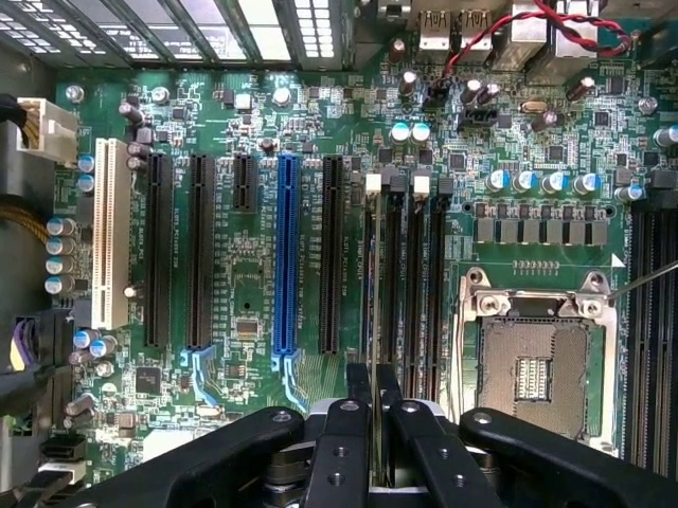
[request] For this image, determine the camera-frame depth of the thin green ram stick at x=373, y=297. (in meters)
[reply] 0.193 m
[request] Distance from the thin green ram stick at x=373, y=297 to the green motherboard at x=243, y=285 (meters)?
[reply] 0.062 m
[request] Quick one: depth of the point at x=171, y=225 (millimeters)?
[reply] 198 mm
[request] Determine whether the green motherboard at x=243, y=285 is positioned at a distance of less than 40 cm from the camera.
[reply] Yep
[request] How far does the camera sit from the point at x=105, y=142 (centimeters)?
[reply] 18.5 cm
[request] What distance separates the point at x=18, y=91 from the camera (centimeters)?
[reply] 18.8 cm
